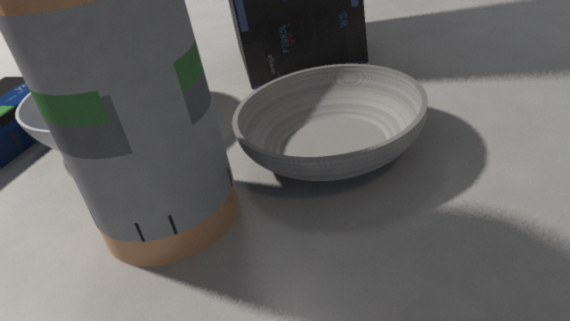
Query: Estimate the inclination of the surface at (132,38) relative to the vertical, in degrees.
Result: 0
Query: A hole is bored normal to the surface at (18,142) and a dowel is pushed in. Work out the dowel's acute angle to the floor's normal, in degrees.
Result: 90
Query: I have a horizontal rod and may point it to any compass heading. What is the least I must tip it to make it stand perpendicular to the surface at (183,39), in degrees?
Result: 0
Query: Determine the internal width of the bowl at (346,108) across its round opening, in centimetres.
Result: 9.5
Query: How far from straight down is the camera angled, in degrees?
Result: 57
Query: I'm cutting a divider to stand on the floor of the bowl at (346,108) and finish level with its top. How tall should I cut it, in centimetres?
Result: 2.4
